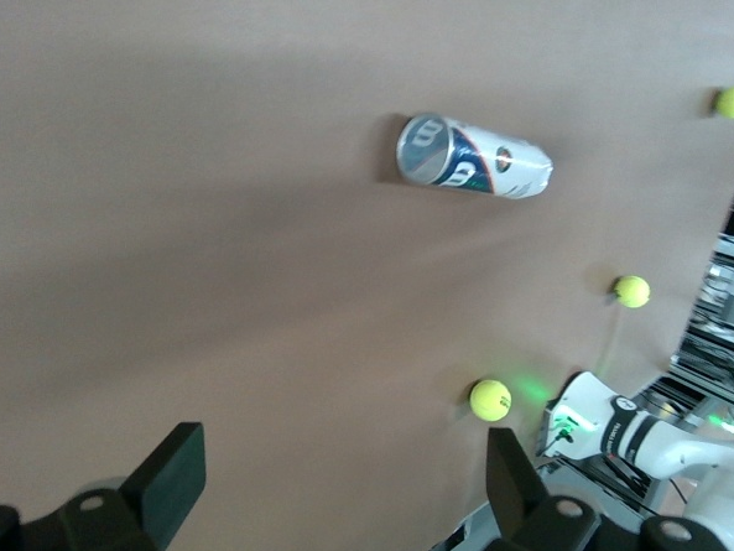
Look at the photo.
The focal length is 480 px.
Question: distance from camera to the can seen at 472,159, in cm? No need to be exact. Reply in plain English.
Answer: The can seen at 472,159 sits 51 centimeters from the camera.

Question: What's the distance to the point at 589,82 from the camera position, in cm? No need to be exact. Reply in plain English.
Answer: The point at 589,82 has a depth from the camera of 71 centimeters.

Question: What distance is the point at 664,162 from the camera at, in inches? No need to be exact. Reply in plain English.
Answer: From the lens, the point at 664,162 is about 38 inches away.

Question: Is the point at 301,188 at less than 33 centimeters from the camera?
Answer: No

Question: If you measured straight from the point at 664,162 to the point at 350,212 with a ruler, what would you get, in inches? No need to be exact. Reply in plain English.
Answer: The distance separating the point at 664,162 and the point at 350,212 is roughly 31 inches.

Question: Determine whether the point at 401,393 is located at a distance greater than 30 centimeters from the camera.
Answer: Yes

